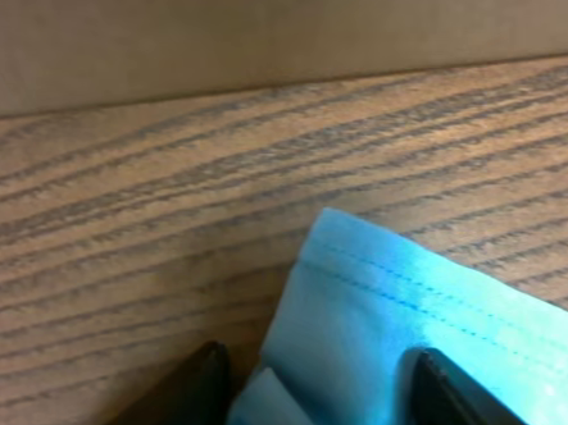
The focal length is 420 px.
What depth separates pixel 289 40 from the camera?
104 millimetres

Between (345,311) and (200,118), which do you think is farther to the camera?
(200,118)

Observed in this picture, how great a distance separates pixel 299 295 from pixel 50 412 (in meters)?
0.064

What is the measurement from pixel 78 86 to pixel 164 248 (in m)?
0.049

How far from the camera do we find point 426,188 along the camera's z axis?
110 millimetres

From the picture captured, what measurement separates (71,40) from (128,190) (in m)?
0.038

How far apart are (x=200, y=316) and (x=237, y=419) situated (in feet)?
0.084

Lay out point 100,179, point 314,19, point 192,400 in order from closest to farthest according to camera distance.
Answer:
1. point 192,400
2. point 314,19
3. point 100,179

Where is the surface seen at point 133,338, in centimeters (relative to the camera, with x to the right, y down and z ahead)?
(-3.7, 3.1, 10.6)

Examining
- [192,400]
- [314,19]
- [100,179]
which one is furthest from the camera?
[100,179]

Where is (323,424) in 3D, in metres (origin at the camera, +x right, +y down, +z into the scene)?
(0.009, 0.048, 0.093)

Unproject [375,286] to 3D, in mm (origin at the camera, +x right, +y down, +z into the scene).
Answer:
(22, 18, 101)

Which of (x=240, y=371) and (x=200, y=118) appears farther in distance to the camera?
(x=200, y=118)

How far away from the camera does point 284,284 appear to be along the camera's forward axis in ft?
0.347

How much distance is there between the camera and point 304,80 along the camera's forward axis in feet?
0.401

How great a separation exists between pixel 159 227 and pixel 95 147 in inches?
1.23

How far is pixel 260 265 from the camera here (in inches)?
4.25

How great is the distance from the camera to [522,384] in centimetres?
9.1

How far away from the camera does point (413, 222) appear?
10.7 centimetres

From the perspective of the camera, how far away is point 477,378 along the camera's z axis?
0.093m

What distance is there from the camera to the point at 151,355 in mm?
104

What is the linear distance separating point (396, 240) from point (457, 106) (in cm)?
4.5
